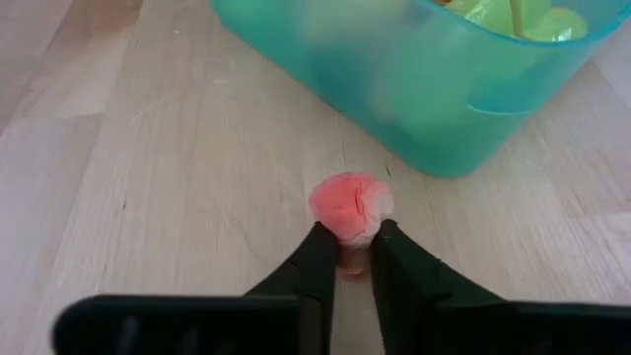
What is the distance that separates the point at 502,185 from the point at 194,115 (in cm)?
13.5

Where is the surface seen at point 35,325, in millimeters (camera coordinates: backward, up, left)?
(-105, -48, 94)

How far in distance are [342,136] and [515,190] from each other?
0.07m

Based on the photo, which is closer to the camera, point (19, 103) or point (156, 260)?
point (156, 260)

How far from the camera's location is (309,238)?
3.55 inches

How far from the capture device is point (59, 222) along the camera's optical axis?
124 mm

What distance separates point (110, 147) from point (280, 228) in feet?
0.29

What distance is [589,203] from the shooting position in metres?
0.12

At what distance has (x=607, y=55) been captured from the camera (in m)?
0.16

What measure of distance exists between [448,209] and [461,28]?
69 mm

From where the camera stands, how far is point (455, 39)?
0.07m

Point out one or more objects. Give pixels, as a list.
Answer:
- teal container [414, 108]

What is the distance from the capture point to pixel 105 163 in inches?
5.41

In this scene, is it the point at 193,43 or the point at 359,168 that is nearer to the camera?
the point at 359,168

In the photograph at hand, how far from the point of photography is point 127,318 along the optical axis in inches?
1.39

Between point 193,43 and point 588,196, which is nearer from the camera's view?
point 588,196

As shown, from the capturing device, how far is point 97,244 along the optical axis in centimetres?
11.9

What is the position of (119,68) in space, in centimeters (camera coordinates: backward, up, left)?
(-16.8, 6.0, 10.6)
